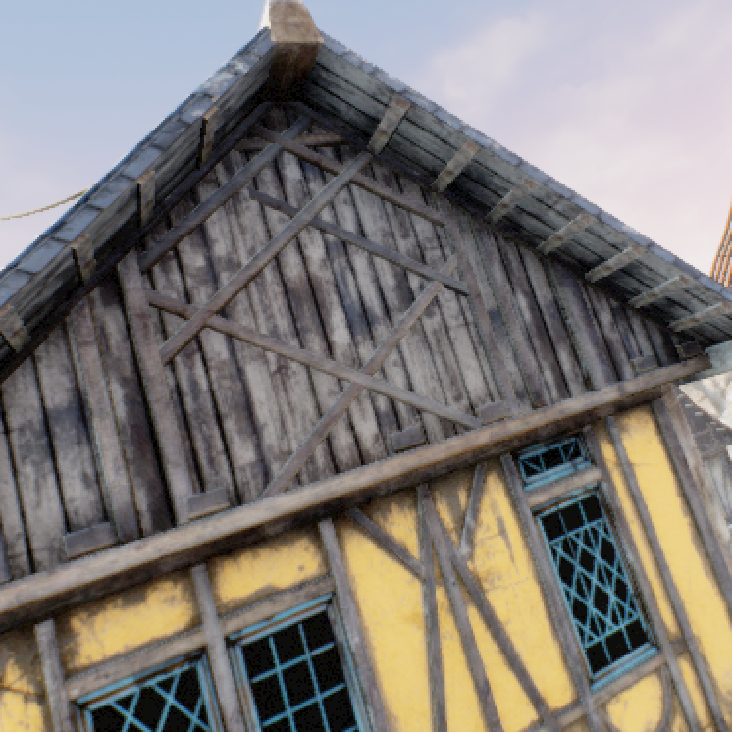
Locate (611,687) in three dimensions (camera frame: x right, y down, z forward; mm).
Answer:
(1784, 2298, 4528)

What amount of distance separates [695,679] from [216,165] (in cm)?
520

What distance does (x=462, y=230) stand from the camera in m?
4.77

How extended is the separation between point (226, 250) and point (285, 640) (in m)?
2.45

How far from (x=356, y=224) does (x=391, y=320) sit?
2.46 ft

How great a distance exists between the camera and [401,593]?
168 inches

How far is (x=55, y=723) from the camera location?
357 centimetres

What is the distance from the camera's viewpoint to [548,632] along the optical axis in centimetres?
451

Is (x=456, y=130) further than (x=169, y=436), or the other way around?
(x=456, y=130)

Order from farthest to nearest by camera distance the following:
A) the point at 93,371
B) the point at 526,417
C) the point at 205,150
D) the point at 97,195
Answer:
the point at 526,417 > the point at 205,150 > the point at 93,371 > the point at 97,195

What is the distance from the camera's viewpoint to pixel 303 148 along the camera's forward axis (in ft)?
14.7

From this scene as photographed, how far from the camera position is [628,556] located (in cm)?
482

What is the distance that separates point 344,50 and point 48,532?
10.9 feet

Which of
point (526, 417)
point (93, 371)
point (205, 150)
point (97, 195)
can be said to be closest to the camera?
point (97, 195)

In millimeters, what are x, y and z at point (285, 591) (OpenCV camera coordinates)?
(-470, 1368, 4062)

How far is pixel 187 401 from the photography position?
12.8ft

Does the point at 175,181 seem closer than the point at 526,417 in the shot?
Yes

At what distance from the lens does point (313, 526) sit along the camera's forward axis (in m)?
4.19

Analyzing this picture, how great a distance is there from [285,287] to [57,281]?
1.32 m

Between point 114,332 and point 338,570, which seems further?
point 338,570

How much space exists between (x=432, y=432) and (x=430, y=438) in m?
0.04

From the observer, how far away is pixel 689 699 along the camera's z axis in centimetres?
469

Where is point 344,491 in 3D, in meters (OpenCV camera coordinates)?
(-0.11, 0.76, 3.99)
